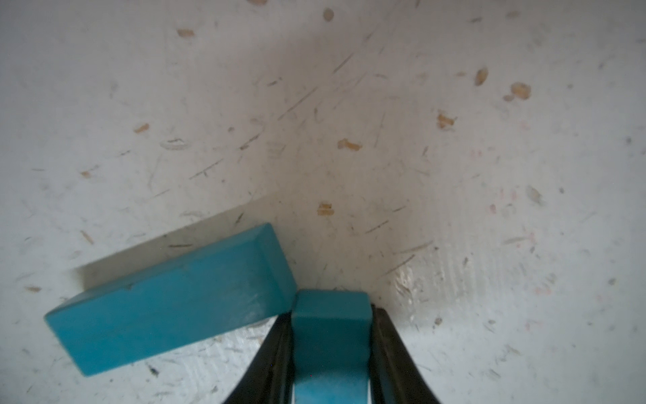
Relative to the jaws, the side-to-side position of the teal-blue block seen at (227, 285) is 3.3 centimetres left.
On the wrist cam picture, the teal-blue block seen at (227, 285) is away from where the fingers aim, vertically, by 3.0 centimetres up.
